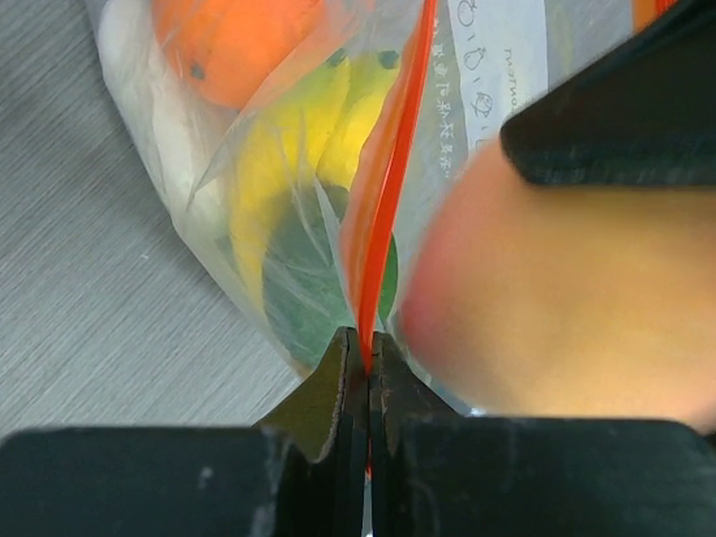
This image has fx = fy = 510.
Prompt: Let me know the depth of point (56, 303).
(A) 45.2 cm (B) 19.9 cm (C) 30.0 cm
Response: (C) 30.0 cm

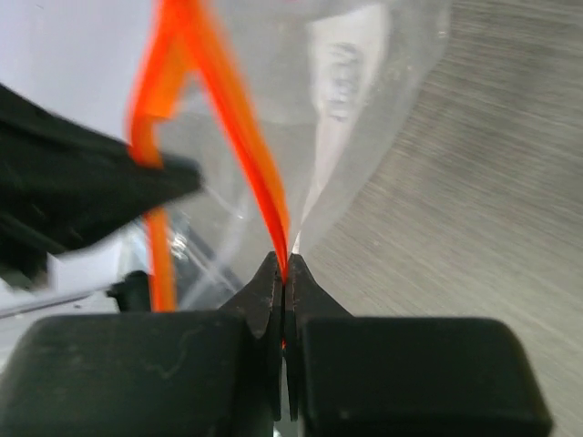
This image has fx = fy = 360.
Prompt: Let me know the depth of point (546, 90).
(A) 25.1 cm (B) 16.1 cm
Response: (A) 25.1 cm

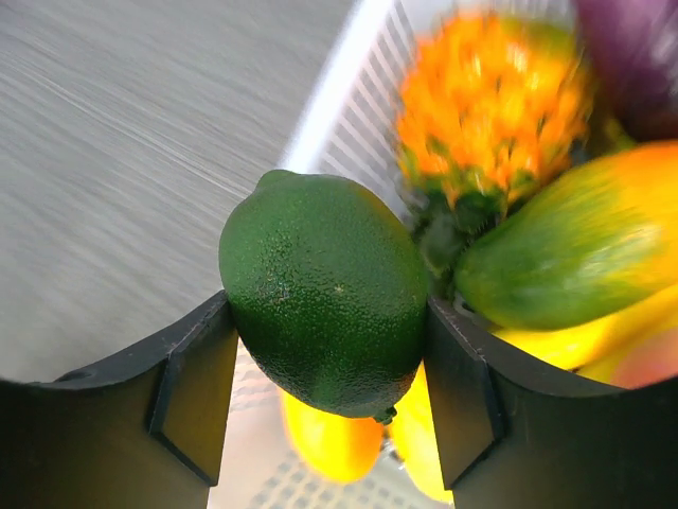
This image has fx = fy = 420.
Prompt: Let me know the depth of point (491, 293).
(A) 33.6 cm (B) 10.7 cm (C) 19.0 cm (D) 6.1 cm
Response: (C) 19.0 cm

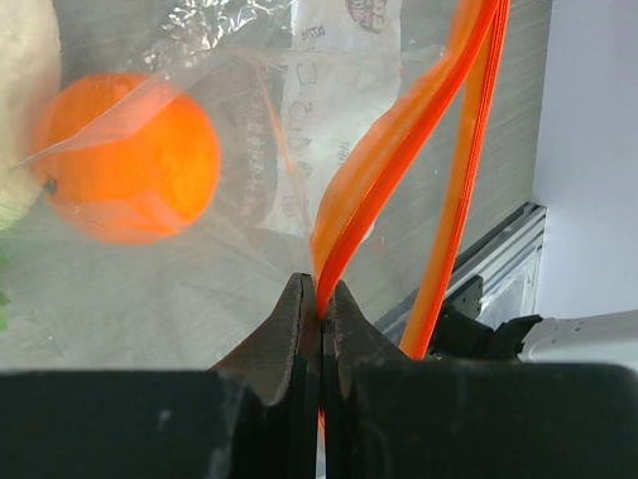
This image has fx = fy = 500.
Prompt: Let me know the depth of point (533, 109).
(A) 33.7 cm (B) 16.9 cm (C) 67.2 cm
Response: (C) 67.2 cm

